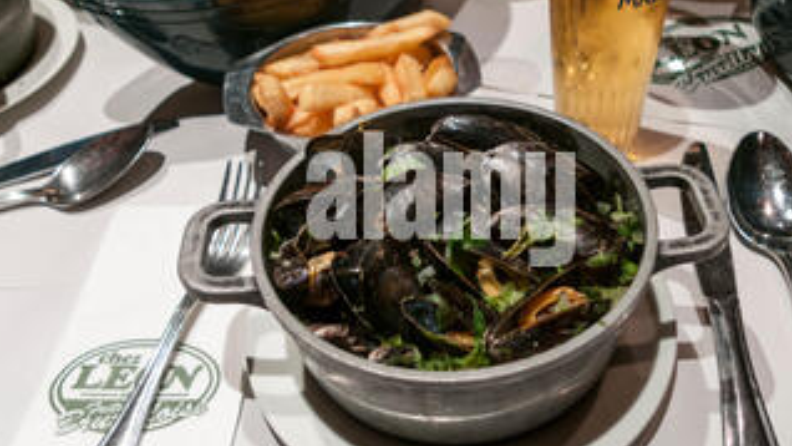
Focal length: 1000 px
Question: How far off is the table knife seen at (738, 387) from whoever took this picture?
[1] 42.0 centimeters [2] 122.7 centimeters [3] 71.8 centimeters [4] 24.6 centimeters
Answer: 1

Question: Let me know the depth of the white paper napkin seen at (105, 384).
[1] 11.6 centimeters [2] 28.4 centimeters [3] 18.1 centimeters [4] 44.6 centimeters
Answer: 4

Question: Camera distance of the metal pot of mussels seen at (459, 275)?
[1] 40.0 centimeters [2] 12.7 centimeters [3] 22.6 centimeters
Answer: 1

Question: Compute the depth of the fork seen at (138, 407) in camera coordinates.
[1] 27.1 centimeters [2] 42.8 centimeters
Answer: 2

